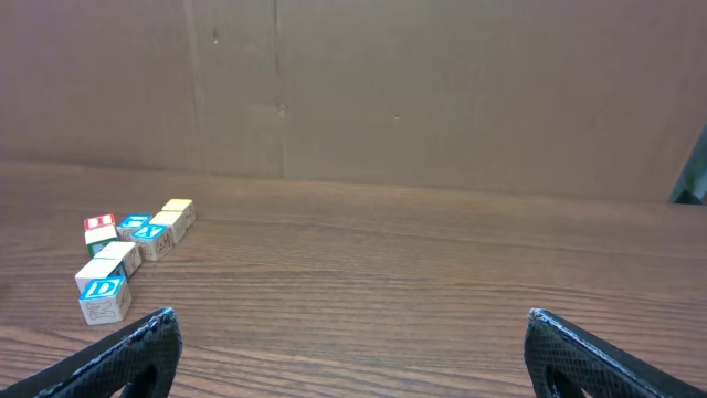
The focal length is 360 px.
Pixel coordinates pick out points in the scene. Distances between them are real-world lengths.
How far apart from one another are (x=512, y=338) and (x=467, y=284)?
0.252 ft

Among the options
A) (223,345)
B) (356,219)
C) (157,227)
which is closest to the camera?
(223,345)

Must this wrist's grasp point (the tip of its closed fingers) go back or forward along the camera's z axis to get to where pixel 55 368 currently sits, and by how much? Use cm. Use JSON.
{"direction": "back", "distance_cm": 3.3}

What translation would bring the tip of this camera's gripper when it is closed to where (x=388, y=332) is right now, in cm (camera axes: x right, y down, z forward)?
(3.5, 8.9, 23.5)

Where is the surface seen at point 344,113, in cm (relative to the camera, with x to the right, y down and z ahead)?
(-1.0, -13.8, 58.9)

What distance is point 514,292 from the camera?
0.384 meters

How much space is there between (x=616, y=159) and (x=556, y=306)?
0.351 meters

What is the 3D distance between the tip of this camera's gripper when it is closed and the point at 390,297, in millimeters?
288

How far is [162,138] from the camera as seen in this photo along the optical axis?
640mm

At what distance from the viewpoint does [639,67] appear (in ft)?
1.694

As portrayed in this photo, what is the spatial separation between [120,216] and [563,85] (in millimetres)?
679

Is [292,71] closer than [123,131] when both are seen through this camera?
Yes

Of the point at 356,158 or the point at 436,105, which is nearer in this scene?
the point at 436,105

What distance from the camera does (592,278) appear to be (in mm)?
410

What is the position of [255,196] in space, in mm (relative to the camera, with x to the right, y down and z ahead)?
(-152, -2, 578)

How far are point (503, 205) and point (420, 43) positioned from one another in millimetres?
283

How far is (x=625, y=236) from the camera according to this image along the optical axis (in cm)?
49.6

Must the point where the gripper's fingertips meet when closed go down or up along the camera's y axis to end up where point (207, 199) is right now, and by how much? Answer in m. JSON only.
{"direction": "up", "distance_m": 0.032}

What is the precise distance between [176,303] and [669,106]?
72.2cm

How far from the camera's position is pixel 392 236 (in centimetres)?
48.1

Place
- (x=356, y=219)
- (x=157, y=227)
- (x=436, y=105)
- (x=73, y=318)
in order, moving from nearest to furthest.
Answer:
1. (x=73, y=318)
2. (x=157, y=227)
3. (x=356, y=219)
4. (x=436, y=105)

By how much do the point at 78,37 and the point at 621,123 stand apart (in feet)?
2.884

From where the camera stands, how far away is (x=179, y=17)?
0.552 m

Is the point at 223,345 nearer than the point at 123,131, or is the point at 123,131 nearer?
the point at 223,345

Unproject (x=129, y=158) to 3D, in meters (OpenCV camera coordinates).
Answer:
(-0.412, -0.073, 0.665)

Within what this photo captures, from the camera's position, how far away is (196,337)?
31.9cm

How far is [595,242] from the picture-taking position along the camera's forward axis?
479 mm
